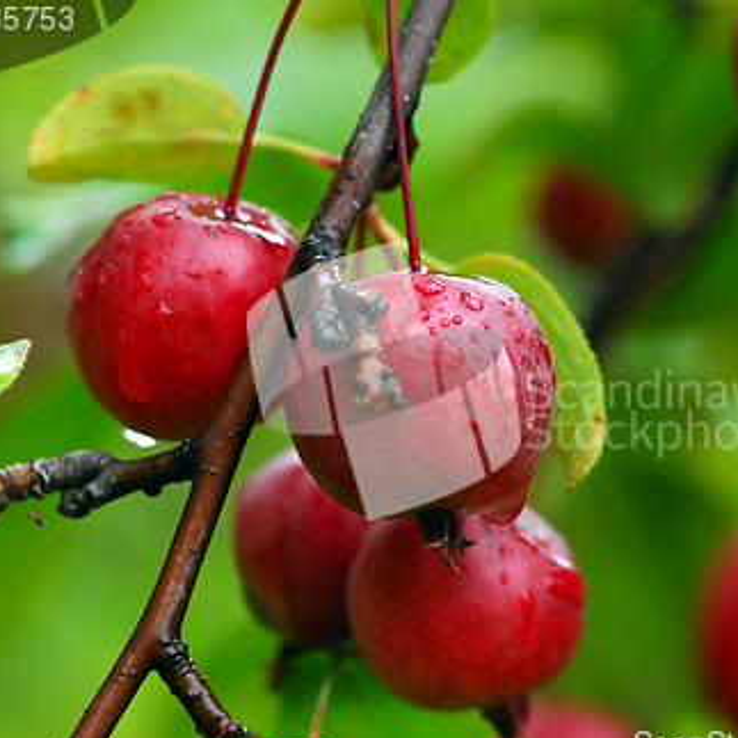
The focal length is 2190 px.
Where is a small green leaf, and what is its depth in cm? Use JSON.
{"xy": [147, 131], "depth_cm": 21.7}
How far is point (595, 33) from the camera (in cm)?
32.4
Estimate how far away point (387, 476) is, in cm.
17.5
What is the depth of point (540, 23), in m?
0.321
